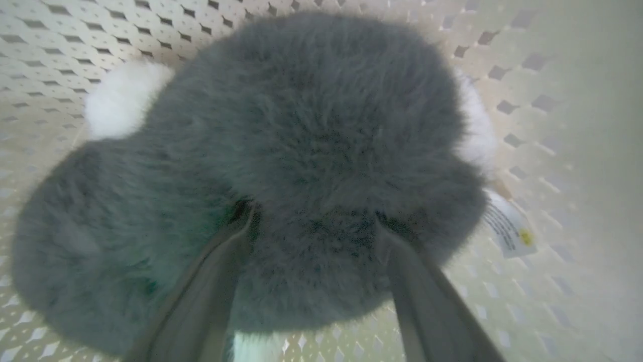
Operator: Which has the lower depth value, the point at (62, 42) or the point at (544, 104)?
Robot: point at (62, 42)
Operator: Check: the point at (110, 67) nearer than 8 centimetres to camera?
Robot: No.
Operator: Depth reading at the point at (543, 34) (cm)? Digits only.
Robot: 13.6
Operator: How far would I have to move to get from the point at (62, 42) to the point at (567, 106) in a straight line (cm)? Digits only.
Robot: 29.7
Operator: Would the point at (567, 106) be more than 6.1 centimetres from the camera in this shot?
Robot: Yes.
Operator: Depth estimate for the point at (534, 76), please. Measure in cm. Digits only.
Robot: 14.6
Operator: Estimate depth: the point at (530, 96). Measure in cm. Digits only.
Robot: 15.1
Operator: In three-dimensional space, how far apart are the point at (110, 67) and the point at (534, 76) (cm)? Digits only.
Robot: 26.4
